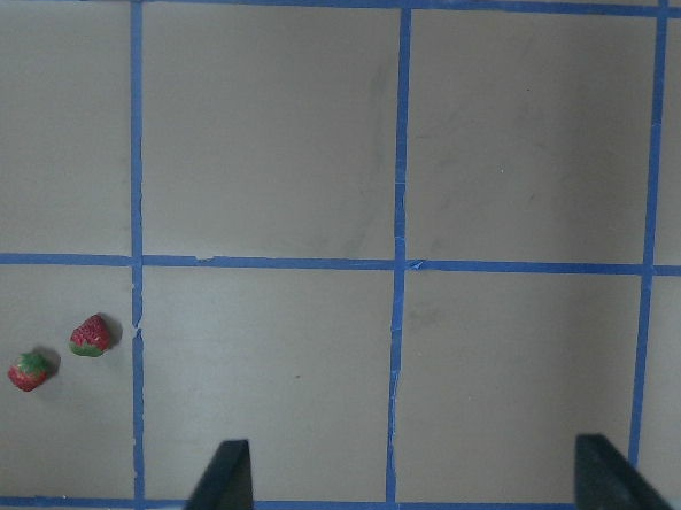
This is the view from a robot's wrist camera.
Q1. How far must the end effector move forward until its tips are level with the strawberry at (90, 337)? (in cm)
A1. 30.6 cm.

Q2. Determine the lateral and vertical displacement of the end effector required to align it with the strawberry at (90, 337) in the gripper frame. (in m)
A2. 0.263 m left, 0.045 m down.

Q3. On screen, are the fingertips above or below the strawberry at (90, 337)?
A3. Below.

